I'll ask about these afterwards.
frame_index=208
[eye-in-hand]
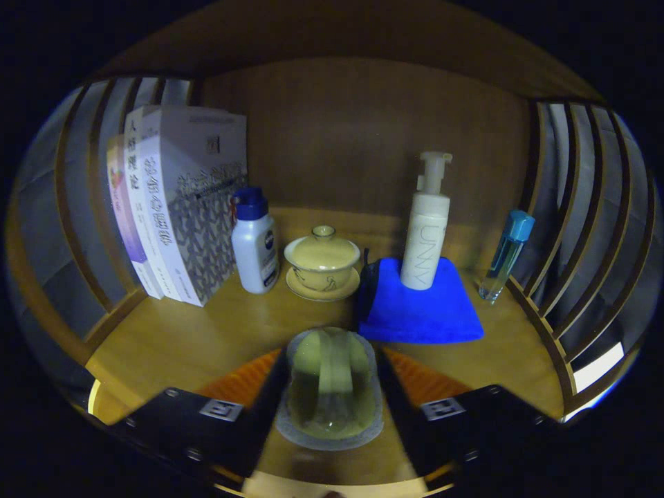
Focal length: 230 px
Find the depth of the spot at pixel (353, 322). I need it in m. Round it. Around 0.22 m
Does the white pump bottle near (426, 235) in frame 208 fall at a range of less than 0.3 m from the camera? Yes
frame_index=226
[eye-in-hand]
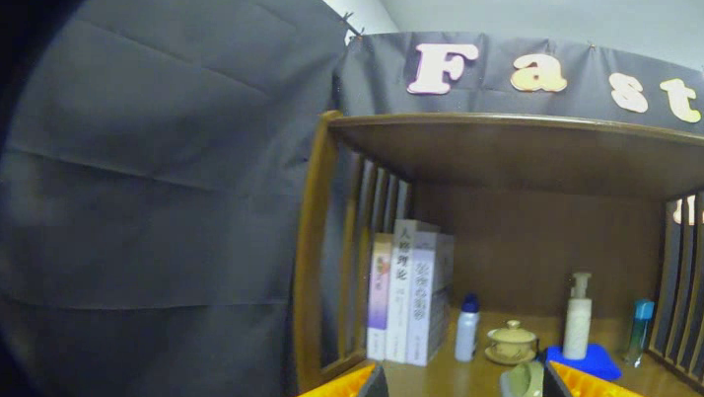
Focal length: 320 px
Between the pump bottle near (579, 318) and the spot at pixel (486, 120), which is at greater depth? The pump bottle near (579, 318)
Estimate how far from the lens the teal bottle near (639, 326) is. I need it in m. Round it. Around 0.33 m
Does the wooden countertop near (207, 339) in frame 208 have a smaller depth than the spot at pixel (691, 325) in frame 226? Yes
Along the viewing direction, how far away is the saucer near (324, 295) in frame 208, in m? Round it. Around 0.24 m
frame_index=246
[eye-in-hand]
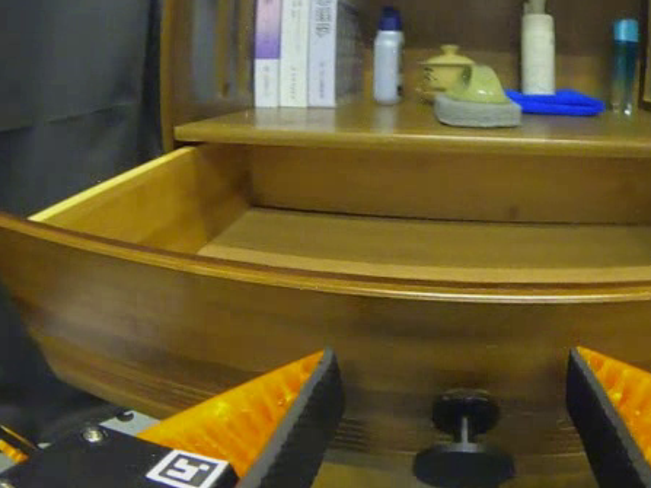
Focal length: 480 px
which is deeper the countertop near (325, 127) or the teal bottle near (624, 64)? The teal bottle
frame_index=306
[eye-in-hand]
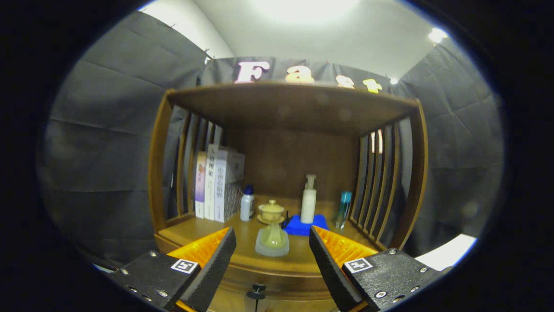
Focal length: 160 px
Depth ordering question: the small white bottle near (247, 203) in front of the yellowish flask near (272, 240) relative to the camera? No
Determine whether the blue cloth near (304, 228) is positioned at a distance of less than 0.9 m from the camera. Yes
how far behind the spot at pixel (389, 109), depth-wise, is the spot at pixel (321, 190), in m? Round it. Around 0.29 m
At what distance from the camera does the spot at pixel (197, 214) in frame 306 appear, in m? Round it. Around 0.42 m
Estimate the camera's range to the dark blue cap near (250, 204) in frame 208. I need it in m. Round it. Around 0.21 m
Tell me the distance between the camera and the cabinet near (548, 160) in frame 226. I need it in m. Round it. Around 0.36 m
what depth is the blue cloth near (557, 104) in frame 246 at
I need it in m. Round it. Around 0.46 m
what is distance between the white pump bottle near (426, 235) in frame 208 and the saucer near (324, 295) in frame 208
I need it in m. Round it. Around 0.13 m
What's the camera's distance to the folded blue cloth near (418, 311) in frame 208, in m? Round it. Around 0.21 m
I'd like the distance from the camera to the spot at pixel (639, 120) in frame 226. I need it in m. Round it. Around 0.82 m
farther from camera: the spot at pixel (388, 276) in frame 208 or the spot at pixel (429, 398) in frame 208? The spot at pixel (388, 276) in frame 208
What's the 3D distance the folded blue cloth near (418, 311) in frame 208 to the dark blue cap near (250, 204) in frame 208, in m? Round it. Around 0.21 m
